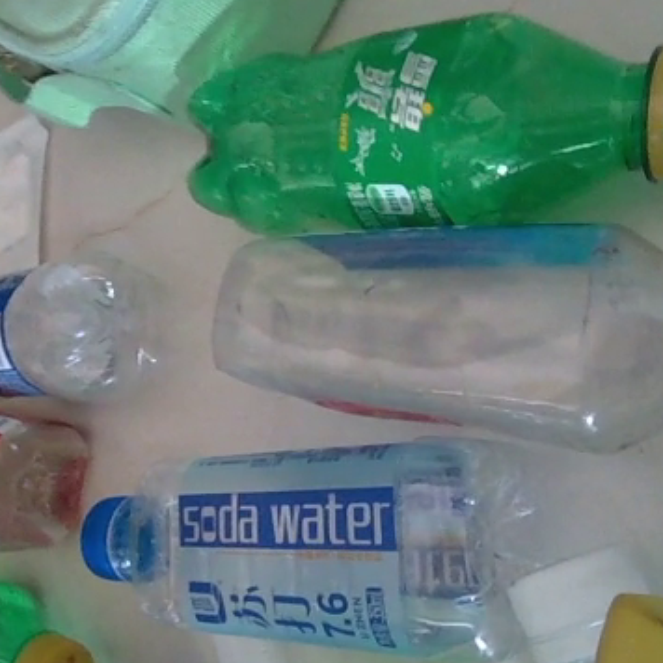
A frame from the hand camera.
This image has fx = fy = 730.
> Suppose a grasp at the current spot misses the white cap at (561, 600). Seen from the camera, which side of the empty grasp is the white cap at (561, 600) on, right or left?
Right
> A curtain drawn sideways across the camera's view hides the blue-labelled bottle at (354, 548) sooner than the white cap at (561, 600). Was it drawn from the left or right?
Left
